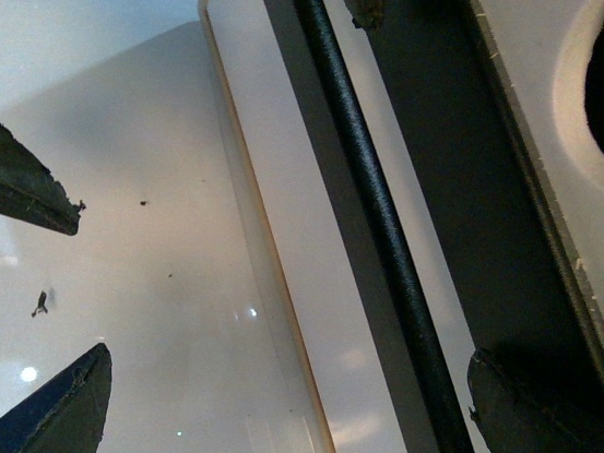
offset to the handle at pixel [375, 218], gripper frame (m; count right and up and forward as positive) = 0.015, 0.036, 0.002
